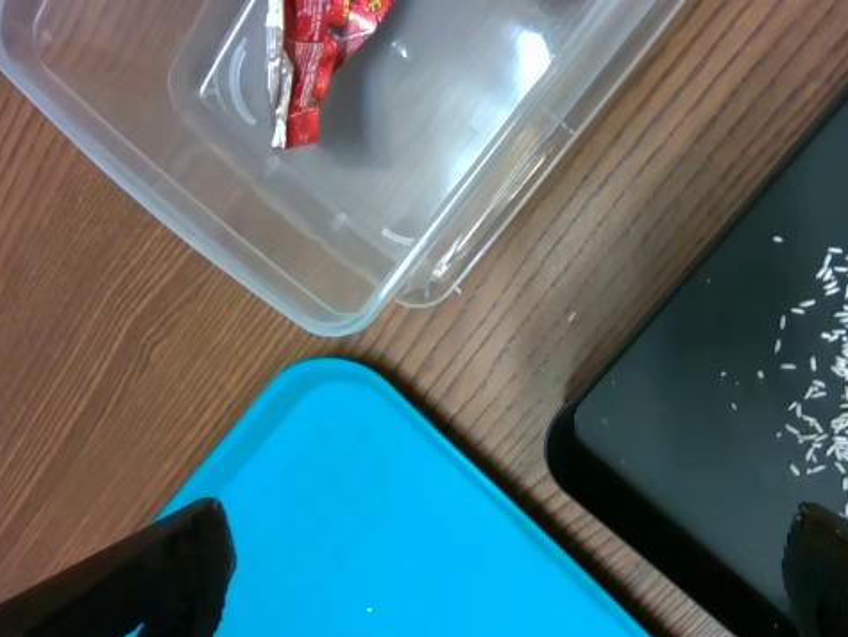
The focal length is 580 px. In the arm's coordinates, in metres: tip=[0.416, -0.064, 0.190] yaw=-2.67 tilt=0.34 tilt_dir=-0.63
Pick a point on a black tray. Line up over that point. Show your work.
Black tray: at (707, 412)
Going straight down, the gripper lands at: (570, 340)
Error right in the image ≈ 0.066 m
Error up in the image ≈ -0.033 m
Image right, in the arm's axes = (cos(yaw), sin(yaw)) = (cos(-2.67), sin(-2.67)) = (-0.891, -0.454)
Image up, in the arm's axes = (-sin(yaw), cos(yaw)) = (0.454, -0.891)
Move = error right × image right + error up × image up = 0.066 × (-0.891, -0.454) + (-0.033) × (0.454, -0.891) = (-0.074, -0.001) m
Goal = tip + move = (0.416, -0.064) + (-0.074, -0.001) = (0.342, -0.065) m
Distance to move = √((-0.074)² + (-0.001)²) = 0.074 m
Lined up before moving (within 0.02 m)? 0.074 ≥ 0.02, so no
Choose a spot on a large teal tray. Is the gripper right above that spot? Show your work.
Large teal tray: at (349, 519)
Going straight down, the gripper lands at: (570, 340)
Error right in the image ≈ -0.121 m
Error up in the image ≈ -0.107 m
Image right, in the arm's axes = (cos(yaw), sin(yaw)) = (cos(-2.67), sin(-2.67)) = (-0.891, -0.454)
Image up, in the arm's axes = (-sin(yaw), cos(yaw)) = (0.454, -0.891)
Move = error right × image right + error up × image up = -0.121 × (-0.891, -0.454) + (-0.107) × (0.454, -0.891) = (0.059, 0.150) m
Goal = tip + move = (0.416, -0.064) + (0.059, 0.150) = (0.475, 0.086) m
Distance to move = √(0.059² + 0.150²) = 0.161 m
Lined up (within 0.02 m)? 0.161 ≥ 0.02, so no
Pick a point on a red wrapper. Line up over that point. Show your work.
Red wrapper: at (324, 52)
Going straight down, the gripper lands at: (570, 340)
Error right in the image ≈ -0.110 m
Error up in the image ≈ 0.131 m
Image right, in the arm's axes = (cos(yaw), sin(yaw)) = (cos(-2.67), sin(-2.67)) = (-0.891, -0.454)
Image up, in the arm's axes = (-sin(yaw), cos(yaw)) = (0.454, -0.891)
Move = error right × image right + error up × image up = -0.110 × (-0.891, -0.454) + 0.131 × (0.454, -0.891) = (0.157, -0.067) m
Goal = tip + move = (0.416, -0.064) + (0.157, -0.067) = (0.573, -0.131) m
Distance to move = √(0.157² + (-0.067)²) = 0.171 m
Lined up before moving (within 0.02 m)? 0.171 ≥ 0.02, so no
